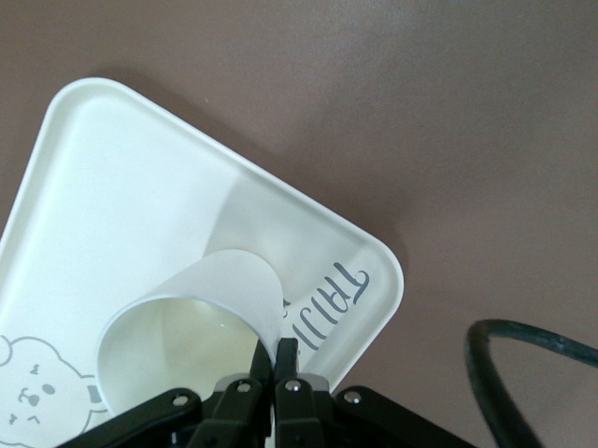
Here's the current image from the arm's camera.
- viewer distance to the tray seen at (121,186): 20.8cm
